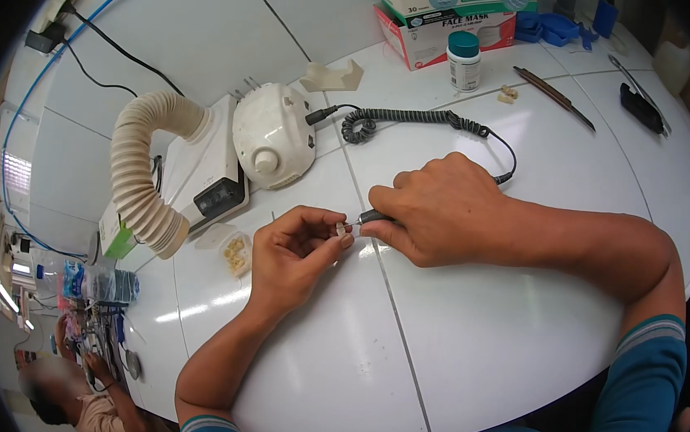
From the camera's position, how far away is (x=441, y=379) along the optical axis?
0.217 m

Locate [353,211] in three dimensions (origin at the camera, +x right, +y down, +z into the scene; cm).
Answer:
(1.0, -0.6, 30.7)

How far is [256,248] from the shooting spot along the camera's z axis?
247mm

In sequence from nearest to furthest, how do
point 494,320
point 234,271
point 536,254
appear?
1. point 536,254
2. point 494,320
3. point 234,271

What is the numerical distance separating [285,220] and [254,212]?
140 millimetres

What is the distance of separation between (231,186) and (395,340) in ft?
0.943

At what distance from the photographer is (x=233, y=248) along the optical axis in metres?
0.351

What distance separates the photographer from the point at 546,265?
0.163 m

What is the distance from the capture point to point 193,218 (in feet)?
1.118

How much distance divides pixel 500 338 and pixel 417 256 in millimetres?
132

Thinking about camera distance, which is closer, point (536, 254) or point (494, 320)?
point (536, 254)

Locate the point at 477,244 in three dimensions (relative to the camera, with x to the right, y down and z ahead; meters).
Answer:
(0.109, 0.022, 0.187)

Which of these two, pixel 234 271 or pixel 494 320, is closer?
pixel 494 320

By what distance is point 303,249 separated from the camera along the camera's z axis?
29.3 centimetres

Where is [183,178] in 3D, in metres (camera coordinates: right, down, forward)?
(-0.267, -0.068, 0.355)

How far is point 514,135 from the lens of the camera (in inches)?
28.39

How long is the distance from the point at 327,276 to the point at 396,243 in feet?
0.327

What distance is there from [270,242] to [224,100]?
0.303 meters

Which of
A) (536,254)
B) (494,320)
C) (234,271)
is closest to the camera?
(536,254)

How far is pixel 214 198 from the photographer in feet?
1.065

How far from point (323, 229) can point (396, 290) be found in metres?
0.106

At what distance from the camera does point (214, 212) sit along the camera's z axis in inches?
13.48
